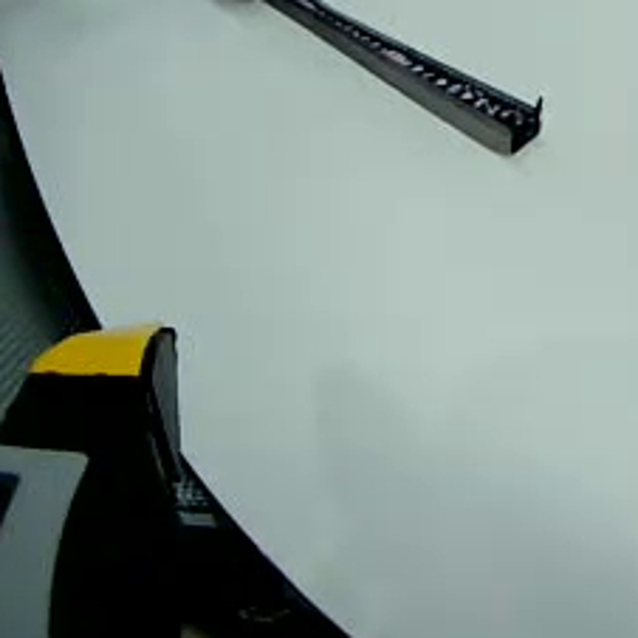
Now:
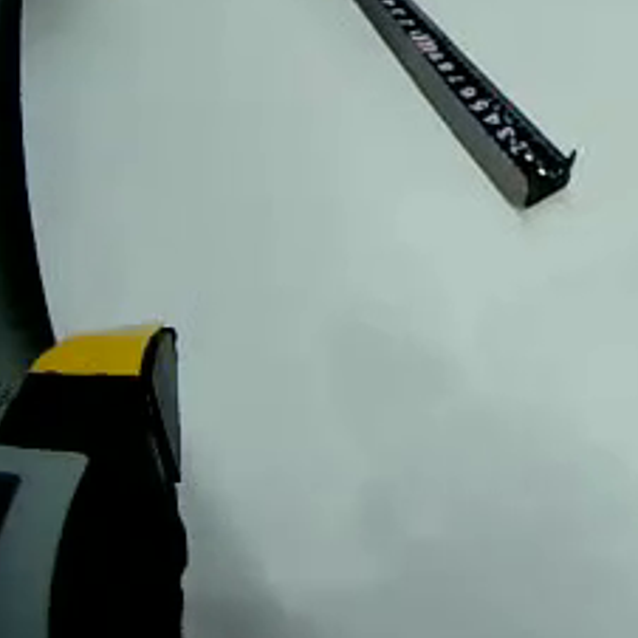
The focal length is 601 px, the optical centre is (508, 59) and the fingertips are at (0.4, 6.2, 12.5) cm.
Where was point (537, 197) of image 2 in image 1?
[519, 143]
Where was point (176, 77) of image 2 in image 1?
[178, 119]
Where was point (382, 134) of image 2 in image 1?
[375, 127]
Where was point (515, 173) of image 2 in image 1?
[497, 129]
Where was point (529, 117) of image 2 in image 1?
[496, 87]
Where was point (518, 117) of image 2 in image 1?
[487, 89]
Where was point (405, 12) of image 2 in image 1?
[369, 38]
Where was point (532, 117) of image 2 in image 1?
[498, 87]
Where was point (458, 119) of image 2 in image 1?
[437, 104]
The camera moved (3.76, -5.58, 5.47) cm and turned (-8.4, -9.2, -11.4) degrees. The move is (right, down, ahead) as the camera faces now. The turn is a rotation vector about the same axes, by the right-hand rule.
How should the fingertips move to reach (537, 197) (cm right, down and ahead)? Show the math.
Match in image 1: (519, 143)
Lens distortion: small
Corrected for the turn = (519, 143) rotated by (8.4, 9.2, 11.4) degrees = (607, 65)
Disparity in y = 65 − 197 = -132 px
Pixels from centre = 65 − 59 = 6 px
Depth = (focal length × move down − pixels from centre × move ahead) / disparity = (601 × (-5.58) − 6 × 5.47) / (-132) = (-3353.58 − 32.82) / (-132) = -3386.4 / (-132) = 25.7 cm
Right of the camera = (x − centre x) × depth / focal length = (537 − 508) × 25.7 / 601 = 1.2 cm
Down from the camera = (y − centre y) × depth / focal length = (197 − 59) × 25.7 / 601 = 5.9 cm
From the fingertips = (right, down, depth) − fingertips = (1.2, 5.9, 25.7) − (0.4, 6.2, 12.5) = (0.8, -0.3, 13.2) cm
Between the fingers? no
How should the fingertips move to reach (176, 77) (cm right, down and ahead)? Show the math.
Match in image 1: (178, 119)
Lens distortion: noticeable, but triangulation still works here
Corrected for the turn = (178, 119) rotated by (8.4, 9.2, 11.4) degrees = (297, -23)
Disparity in x = 297 − 176 = 121 px
Pixels from centre = 297 − 508 = -211 px
Depth = (focal length × move right − pixels from centre × move ahead) / disparity = (601 × 3.76 − (-211) × 5.47) / 121 = (2259.76 − (-1154.17)) / 121 = 3413.93 / 121 = 28.2 cm
Right of the camera ≈ -17.5 cm
Down from the camera ≈ 1.0 cm
From the fingertips = (right, down, depth) − fingertips = (-17.5, 1.0, 28.2) − (0.4, 6.2, 12.5) = (-17.9, -5.2, 15.7) cm
Between the fingers? no
